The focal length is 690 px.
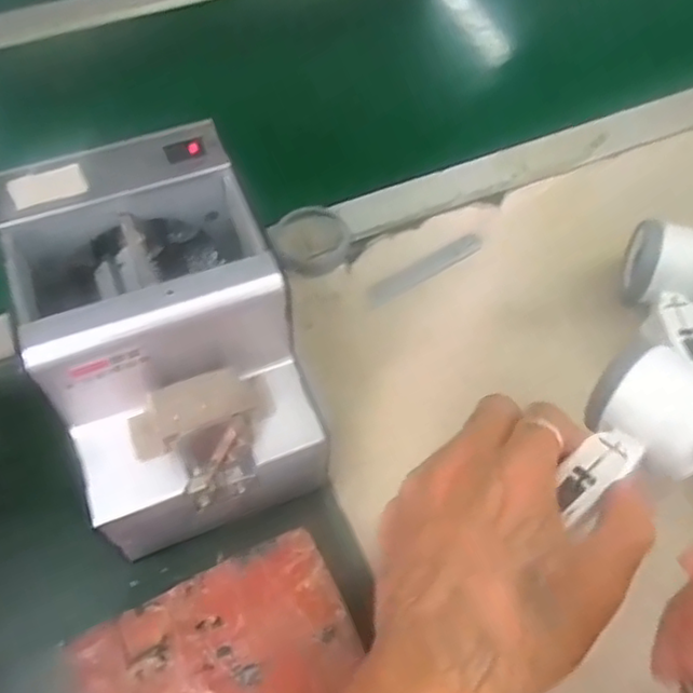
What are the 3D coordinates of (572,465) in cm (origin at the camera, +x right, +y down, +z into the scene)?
(10.6, 5.6, 32.2)

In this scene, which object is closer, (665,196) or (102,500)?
(102,500)

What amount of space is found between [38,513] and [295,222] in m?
0.261

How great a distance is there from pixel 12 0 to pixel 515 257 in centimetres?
133.5

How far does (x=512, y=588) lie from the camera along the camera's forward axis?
9.86 inches

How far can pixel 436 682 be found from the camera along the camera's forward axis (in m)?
0.245

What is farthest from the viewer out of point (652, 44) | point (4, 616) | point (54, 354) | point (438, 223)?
point (652, 44)

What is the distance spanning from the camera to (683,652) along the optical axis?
245 mm

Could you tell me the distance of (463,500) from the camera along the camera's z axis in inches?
10.62

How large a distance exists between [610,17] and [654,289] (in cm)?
99.8

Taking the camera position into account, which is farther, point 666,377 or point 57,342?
point 666,377

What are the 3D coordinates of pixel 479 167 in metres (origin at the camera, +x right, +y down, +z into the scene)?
(0.108, -0.145, 0.559)

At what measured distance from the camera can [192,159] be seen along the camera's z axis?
14.20 inches

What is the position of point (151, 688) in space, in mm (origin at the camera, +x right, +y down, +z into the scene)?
(-93, 164, 330)

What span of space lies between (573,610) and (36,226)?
29.9cm

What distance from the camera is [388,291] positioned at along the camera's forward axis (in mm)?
500

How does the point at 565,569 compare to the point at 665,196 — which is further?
the point at 665,196

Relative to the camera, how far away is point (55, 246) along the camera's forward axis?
1.176 feet

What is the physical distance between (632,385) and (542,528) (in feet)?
0.369

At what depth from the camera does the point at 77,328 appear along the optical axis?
0.309 m

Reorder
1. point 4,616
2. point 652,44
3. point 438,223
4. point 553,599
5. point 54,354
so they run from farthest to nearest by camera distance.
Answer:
point 652,44 → point 438,223 → point 4,616 → point 54,354 → point 553,599

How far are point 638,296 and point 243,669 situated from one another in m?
0.345

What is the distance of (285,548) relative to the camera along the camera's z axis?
1.194 feet
